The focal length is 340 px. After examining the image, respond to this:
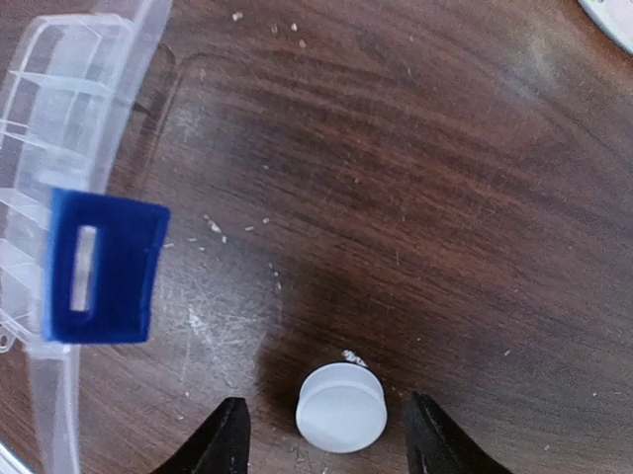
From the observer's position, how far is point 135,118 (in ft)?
0.339

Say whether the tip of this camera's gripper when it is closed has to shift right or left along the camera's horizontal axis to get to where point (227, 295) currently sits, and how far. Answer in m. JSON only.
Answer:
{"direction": "left", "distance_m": 0.032}

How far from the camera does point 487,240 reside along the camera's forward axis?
0.327 ft

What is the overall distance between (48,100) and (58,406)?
0.142 metres

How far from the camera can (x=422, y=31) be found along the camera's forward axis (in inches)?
3.81

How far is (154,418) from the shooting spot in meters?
0.109

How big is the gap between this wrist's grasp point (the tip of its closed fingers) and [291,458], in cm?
3.6

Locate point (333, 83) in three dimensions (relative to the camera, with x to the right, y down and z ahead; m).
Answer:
(0.004, -0.048, 0.100)

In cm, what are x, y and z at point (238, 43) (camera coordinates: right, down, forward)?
(-2.8, -6.6, 10.0)

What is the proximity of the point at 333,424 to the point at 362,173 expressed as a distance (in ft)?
0.257

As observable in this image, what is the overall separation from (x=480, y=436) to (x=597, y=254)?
0.274 feet

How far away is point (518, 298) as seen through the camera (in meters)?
0.100

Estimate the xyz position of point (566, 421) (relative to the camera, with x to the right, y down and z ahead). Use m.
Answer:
(0.105, 0.080, 0.101)

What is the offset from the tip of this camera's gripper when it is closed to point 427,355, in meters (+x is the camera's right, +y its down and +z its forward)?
(0.034, -0.015, 0.011)

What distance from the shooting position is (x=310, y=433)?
0.307ft

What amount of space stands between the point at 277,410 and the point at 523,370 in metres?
0.091

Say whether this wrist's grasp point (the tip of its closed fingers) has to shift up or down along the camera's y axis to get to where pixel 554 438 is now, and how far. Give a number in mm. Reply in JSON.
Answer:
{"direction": "down", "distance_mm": 34}

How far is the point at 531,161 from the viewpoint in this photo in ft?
0.319

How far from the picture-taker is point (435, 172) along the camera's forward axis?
9.9 cm

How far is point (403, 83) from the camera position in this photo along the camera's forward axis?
0.098 metres

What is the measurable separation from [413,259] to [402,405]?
52 mm

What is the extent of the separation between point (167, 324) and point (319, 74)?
3.90 inches
